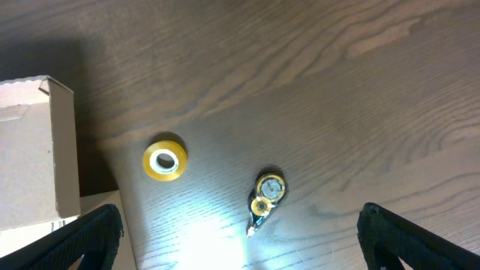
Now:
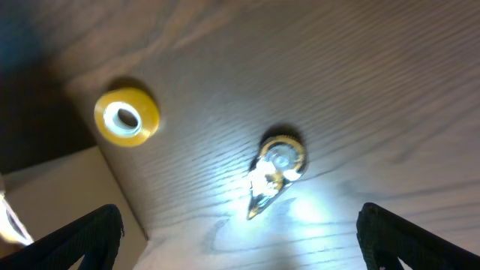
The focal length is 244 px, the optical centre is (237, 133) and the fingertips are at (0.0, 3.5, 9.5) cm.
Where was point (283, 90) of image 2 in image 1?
[271, 144]
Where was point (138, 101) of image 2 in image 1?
[176, 149]
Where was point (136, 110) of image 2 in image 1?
[175, 155]
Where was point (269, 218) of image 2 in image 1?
[261, 237]
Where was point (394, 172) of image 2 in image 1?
[340, 197]
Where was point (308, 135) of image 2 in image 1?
[287, 173]
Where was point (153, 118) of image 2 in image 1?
[184, 161]
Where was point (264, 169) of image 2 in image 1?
[259, 197]
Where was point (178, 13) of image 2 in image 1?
[209, 95]
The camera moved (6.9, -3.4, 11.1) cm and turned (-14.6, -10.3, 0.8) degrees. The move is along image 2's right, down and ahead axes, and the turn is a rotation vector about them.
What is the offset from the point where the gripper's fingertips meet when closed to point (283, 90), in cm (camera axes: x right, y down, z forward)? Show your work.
Same point in image 1: (271, 144)
Lens distortion: small
Without the rotation = (271, 144) rotated by (14.6, 10.3, -0.8) degrees = (319, 79)
Shift in x = 319 - 283 = 36 px
Pixels from centre = 319 - 237 = 82 px
Depth = (focal length * move right - pixels from centre * move ahead) / shift = (244 * 6.9 - 82 * 11.1) / 36 = (1683.6 - 910.2) / 36 = 773.4 / 36 = 21.5 cm
Right of the camera = (x - centre x) * depth / focal length = (283 - 237) * 21.5 / 244 = 4.1 cm
Down from the camera = (y - centre y) * depth / focal length = (90 - 133) * 21.5 / 244 = -3.8 cm
Offset = (right, down, depth) - fingertips = (4.1, -3.8, 21.5) - (0.0, 3.5, 9.5) = (4.1, -7.3, 12.0) cm
Between the fingers? no
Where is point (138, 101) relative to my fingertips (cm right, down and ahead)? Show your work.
Same point in image 1: (176, 149)
Lens distortion: small
Without the rotation = (176, 149) rotated by (14.6, 10.3, -0.8) degrees = (221, 87)
Shift in x = 221 - 138 = 83 px
Pixels from centre = 221 - 237 = -16 px
Depth = (focal length * move right - pixels from centre * move ahead) / shift = (244 * 6.9 - (-16) * 11.1) / 83 = (1683.6 - (-177.6)) / 83 = 1861.2 / 83 = 22.4 cm
Right of the camera = (x - centre x) * depth / focal length = (138 - 237) * 22.4 / 244 = -9.1 cm
Down from the camera = (y - centre y) * depth / focal length = (101 - 133) * 22.4 / 244 = -2.9 cm
Offset = (right, down, depth) - fingertips = (-9.1, -2.9, 22.4) - (0.0, 3.5, 9.5) = (-9.1, -6.4, 12.9) cm
Between the fingers? no
